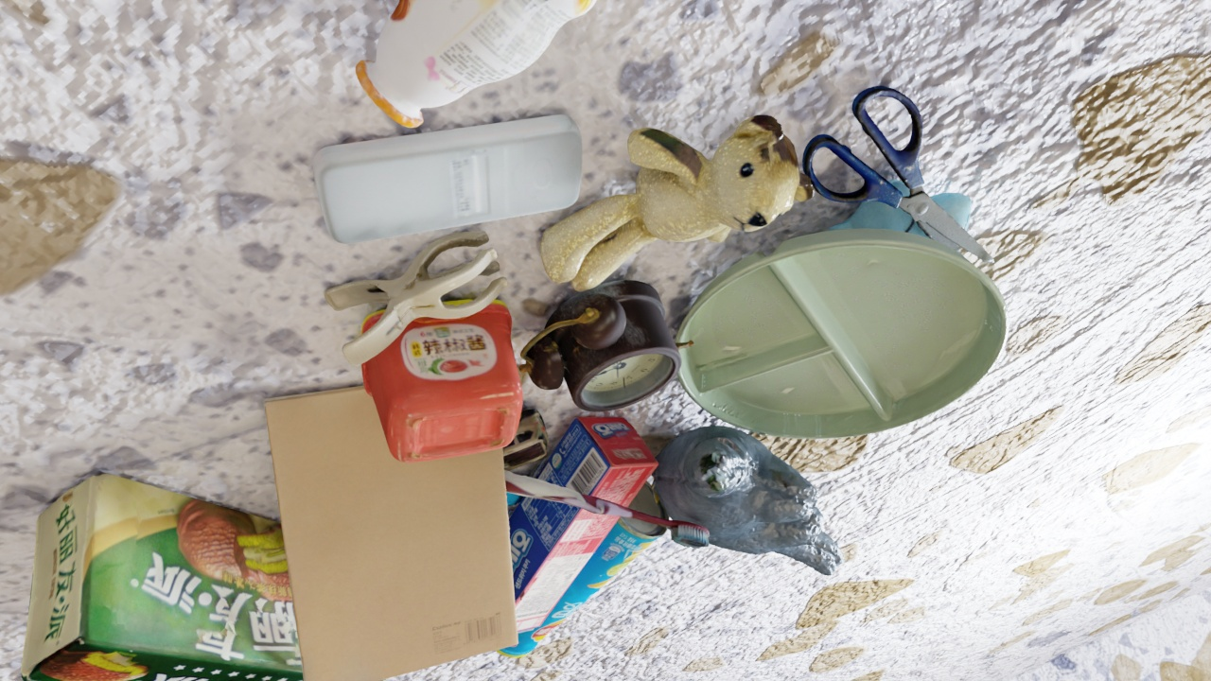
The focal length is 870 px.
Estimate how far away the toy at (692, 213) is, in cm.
48.7
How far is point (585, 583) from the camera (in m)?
0.749
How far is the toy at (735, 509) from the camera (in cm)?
71.5
